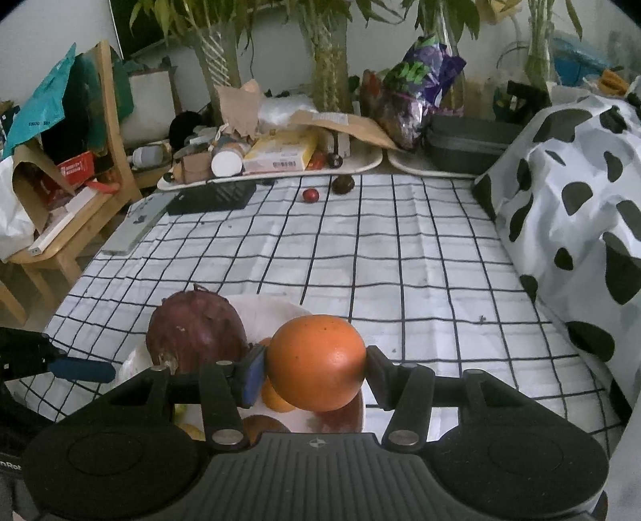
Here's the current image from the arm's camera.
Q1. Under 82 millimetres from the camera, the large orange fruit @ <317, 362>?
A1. No

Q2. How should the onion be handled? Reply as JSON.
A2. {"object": "onion", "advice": "Grip it gently around its sides so the dry skin doesn't tear or slip."}

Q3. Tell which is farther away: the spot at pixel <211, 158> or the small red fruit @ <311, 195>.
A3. The spot at pixel <211, 158>

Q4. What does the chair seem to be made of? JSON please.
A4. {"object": "chair", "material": "wood"}

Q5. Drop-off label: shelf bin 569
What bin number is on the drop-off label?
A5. The label gives bin number 569.

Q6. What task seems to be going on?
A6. A gripper seems to be picking up or placing a round orange fruit at a plate of produce.

